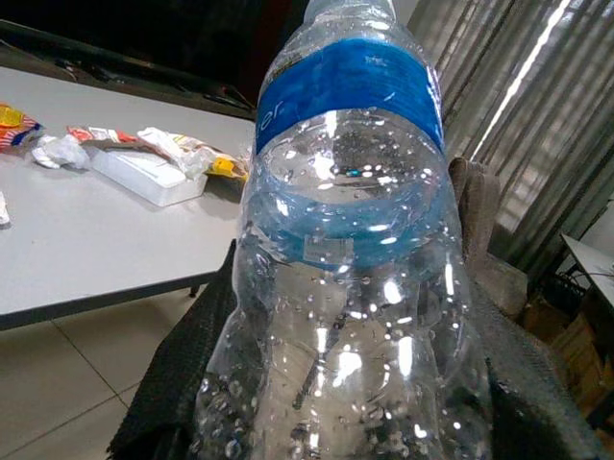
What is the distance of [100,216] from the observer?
1.444ft

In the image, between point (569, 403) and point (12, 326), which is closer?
point (569, 403)

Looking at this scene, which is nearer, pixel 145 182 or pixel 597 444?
pixel 597 444

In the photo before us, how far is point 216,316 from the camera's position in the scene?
0.228 feet

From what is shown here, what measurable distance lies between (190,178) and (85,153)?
0.454 feet

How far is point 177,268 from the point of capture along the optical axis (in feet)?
1.357

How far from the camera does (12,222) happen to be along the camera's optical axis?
1.213 ft

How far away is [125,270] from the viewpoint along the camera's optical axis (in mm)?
376

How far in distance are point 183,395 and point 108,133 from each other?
1.983ft

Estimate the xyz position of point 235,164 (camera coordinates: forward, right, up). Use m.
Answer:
(0.586, -0.107, 0.099)

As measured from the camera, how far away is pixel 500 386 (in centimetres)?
6.3

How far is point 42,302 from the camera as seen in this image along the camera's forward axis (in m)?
0.301

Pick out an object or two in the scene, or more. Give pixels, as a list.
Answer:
- upright plastic bottle [351,249]

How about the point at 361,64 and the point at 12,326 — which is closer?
the point at 361,64

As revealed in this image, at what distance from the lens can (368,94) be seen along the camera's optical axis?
7.8 centimetres

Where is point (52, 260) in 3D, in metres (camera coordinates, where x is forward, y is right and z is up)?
(0.346, -0.227, -0.027)

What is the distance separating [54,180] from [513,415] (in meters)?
0.539
